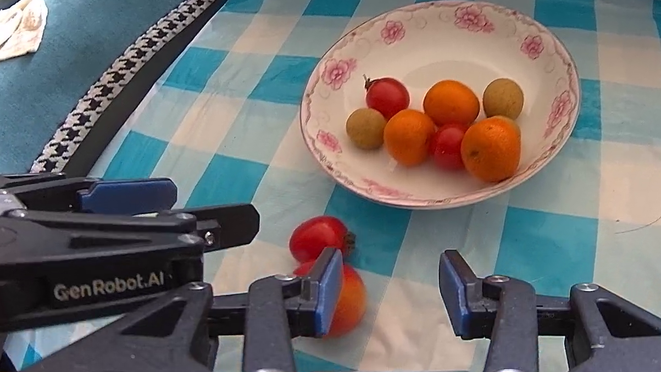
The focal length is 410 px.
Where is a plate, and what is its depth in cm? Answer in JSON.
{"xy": [428, 40], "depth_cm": 30.9}
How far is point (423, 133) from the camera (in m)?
0.235
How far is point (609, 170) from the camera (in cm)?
22.6
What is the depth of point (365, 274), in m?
0.228
